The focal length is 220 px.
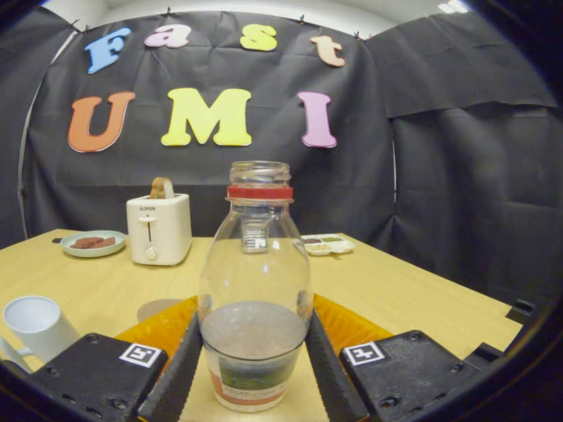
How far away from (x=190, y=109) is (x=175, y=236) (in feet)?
2.025

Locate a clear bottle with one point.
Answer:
(256, 263)

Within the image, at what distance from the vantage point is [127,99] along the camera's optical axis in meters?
0.657

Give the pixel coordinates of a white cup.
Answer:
[38,325]

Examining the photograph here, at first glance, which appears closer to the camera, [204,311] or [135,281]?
[204,311]

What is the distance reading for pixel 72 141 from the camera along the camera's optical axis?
0.587 meters

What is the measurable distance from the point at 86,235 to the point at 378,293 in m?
0.772

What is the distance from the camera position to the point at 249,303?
0.091 m

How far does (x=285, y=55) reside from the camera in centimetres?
85.2

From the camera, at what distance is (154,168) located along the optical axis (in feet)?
2.342

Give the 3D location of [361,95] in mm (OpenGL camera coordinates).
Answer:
(433, 669, -961)

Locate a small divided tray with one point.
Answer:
(328, 244)

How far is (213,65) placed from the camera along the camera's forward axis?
2.482 feet

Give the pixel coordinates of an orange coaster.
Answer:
(157, 330)

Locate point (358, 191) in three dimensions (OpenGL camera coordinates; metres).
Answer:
(0.348, 0.098, -0.963)

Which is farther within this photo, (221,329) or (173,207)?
(173,207)

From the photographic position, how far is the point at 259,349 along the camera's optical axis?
8.9cm

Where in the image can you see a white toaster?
[159, 229]

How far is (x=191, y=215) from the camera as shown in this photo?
76.2cm

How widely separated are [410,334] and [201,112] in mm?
924

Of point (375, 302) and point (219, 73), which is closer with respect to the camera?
point (375, 302)

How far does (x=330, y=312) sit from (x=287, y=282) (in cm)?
4.5

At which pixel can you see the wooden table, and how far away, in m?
[424, 297], 0.313 m
